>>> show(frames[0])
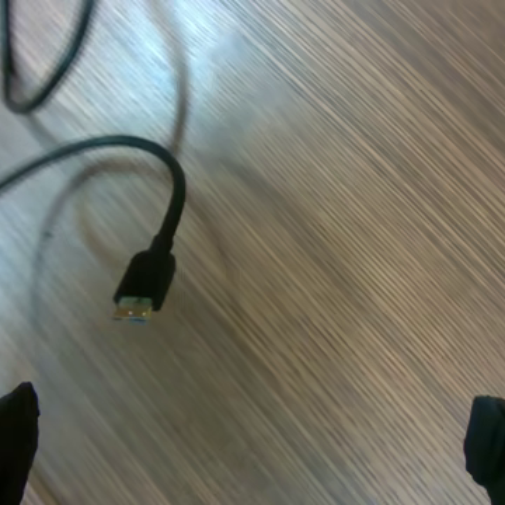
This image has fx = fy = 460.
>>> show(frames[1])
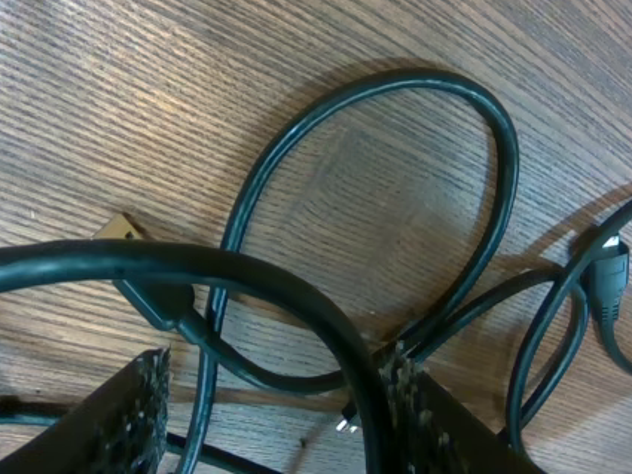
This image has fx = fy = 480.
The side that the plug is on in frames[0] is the left.
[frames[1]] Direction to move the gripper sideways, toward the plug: right.
